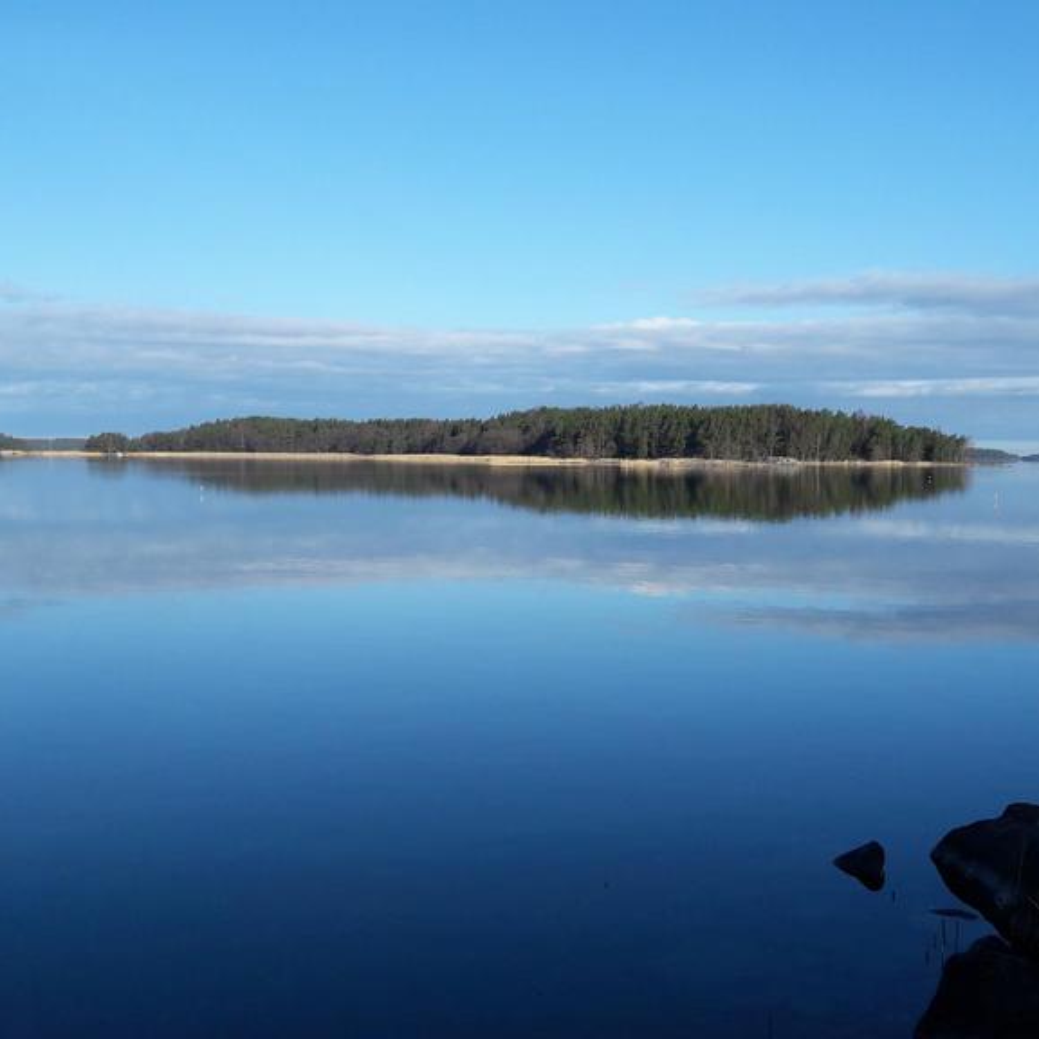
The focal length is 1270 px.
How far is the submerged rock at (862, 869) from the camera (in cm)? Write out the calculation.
Endpoints: (831, 862), (887, 862)
True size ~ 32.1 cm
Apparent size = 887 - 831 = 56 px
Distance from the camera = focal length * true size / apparent size = 1270 * 32.1 / 56 = 728.0 cm
